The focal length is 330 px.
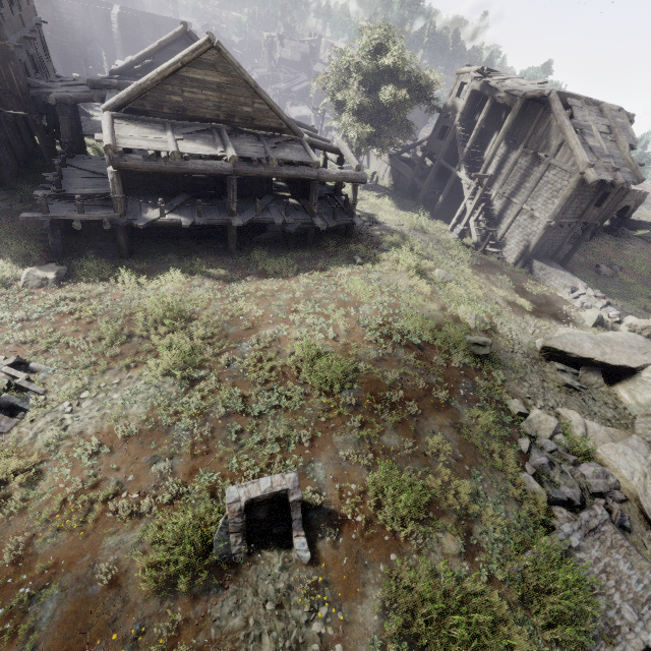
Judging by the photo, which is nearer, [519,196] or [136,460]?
[136,460]

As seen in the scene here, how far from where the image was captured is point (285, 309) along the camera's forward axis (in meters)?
12.9

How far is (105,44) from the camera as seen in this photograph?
39.0 metres

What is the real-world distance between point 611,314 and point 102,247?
27.5 metres

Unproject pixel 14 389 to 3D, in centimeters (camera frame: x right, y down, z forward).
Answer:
(-806, 165, 844)

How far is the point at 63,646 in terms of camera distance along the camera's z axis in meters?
4.79

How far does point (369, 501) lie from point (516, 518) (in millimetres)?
3623

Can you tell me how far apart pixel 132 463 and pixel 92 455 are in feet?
3.21

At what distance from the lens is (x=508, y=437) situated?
378 inches

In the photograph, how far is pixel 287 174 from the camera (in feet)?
50.5

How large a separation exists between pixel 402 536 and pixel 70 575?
5878 millimetres

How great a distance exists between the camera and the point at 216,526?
6191 mm

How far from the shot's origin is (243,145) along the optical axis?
1480cm

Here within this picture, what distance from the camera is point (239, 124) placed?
15.4 meters

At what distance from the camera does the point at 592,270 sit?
2612 cm

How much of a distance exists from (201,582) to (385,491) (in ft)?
12.4

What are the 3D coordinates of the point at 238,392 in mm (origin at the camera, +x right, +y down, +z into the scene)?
(-2434, 1865, 9109)

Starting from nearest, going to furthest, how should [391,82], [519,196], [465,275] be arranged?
1. [465,275]
2. [519,196]
3. [391,82]

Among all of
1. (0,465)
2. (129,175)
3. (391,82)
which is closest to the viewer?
(0,465)

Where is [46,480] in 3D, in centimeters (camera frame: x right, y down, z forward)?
(-583, 324, 679)

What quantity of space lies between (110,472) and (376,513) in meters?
5.80

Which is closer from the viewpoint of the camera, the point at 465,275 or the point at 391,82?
the point at 465,275

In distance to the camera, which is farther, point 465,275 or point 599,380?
point 465,275
